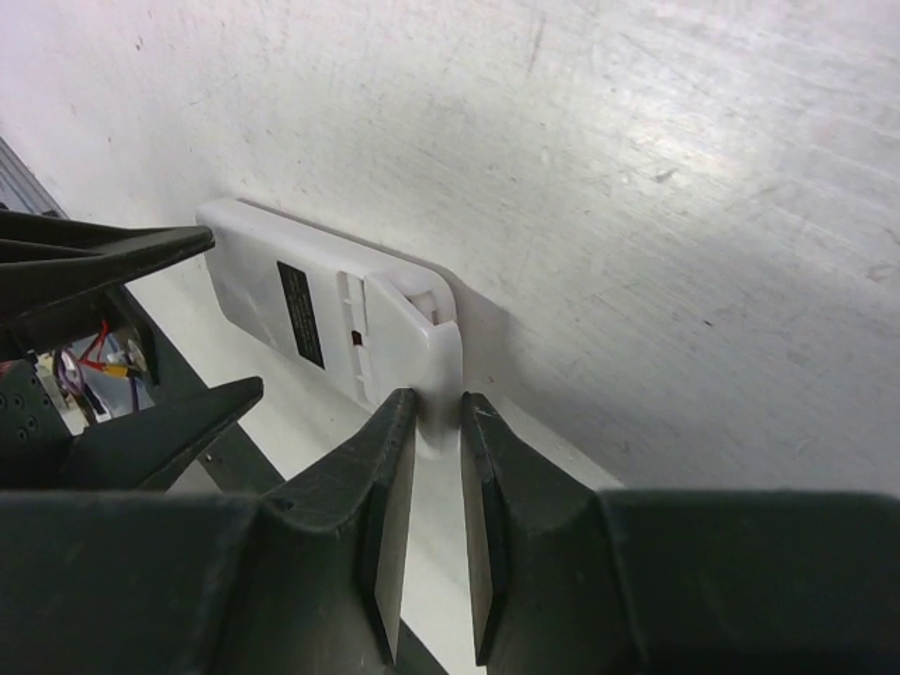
Query: You're trying to reach the small dark label. Move left or right? Reply in plain English.
Result: Left for the small dark label.
Query: Tell me the along-axis distance from the gripper's tips to the small dark label. Reply in plain English.
Result: The small dark label: 4.5 centimetres.
